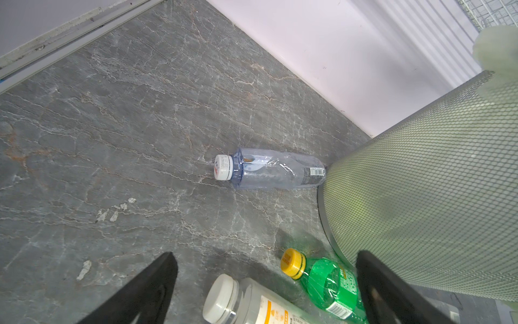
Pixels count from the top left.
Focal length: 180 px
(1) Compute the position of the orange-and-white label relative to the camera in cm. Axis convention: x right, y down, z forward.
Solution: [1.2, 14.9, 18.7]
